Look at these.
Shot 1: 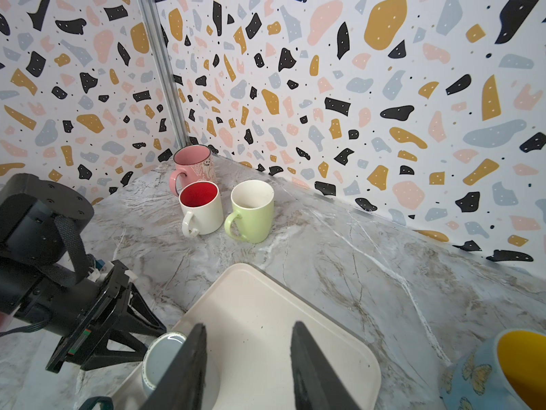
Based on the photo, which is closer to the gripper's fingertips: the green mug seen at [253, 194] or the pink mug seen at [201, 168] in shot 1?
the green mug
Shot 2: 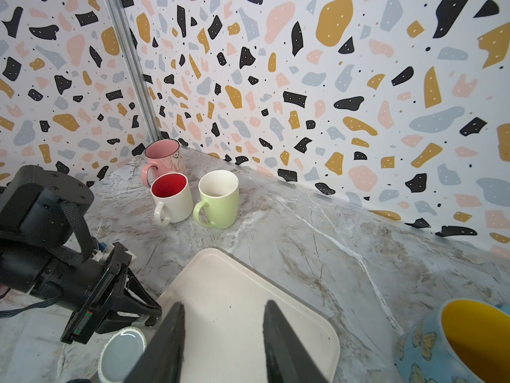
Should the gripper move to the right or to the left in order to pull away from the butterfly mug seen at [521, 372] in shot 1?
left
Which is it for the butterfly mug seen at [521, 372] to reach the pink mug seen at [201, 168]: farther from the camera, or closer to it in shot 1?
farther
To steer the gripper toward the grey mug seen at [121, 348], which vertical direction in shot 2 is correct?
down
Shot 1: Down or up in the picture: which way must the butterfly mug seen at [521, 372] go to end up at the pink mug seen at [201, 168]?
up
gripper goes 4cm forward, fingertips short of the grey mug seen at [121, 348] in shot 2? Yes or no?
yes
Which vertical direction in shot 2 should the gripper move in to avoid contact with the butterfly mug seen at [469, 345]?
up
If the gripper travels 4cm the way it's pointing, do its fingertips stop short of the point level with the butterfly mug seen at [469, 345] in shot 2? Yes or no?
yes
